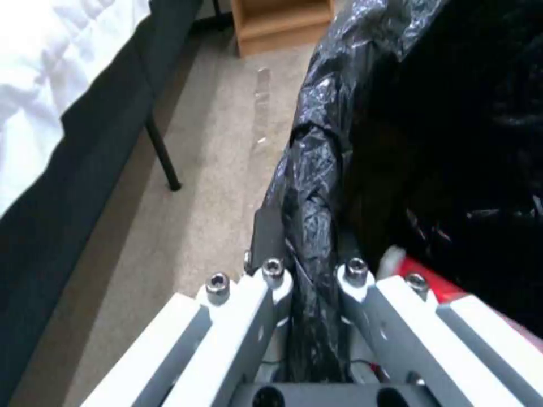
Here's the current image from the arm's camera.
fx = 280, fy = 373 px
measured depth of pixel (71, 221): 34.8 centimetres
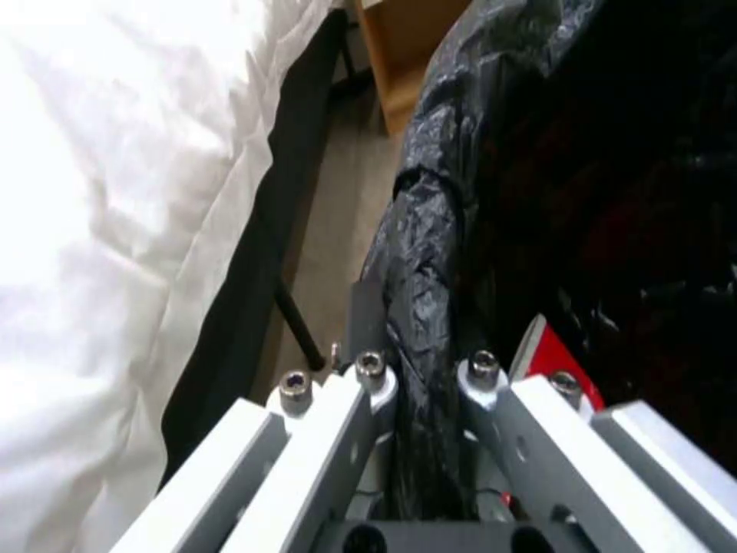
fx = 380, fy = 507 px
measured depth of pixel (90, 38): 24.1 centimetres
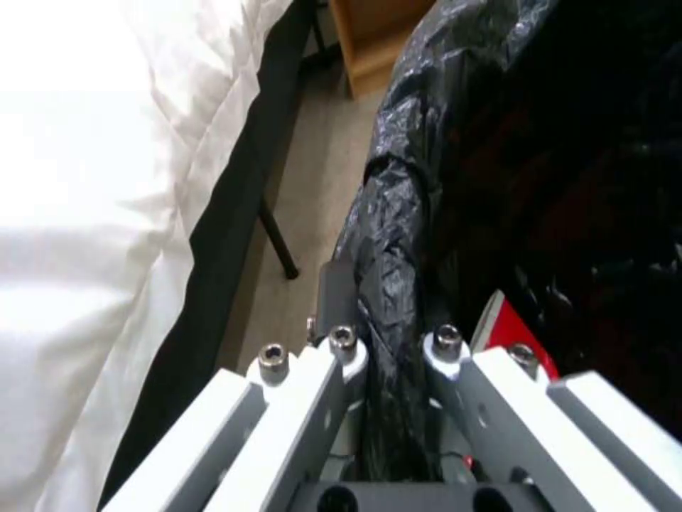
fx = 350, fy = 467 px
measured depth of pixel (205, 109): 39.8 centimetres
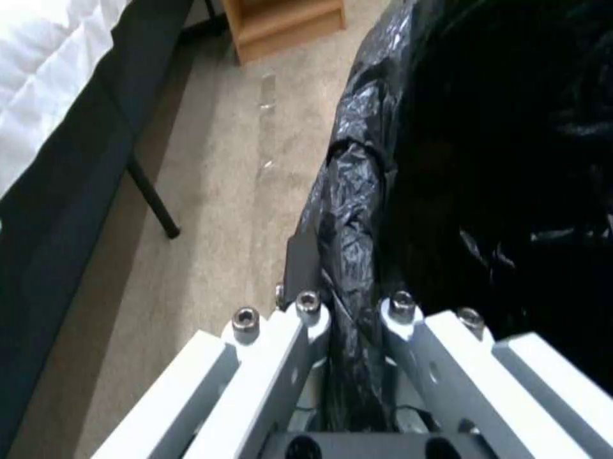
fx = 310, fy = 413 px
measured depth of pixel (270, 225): 66.3 centimetres
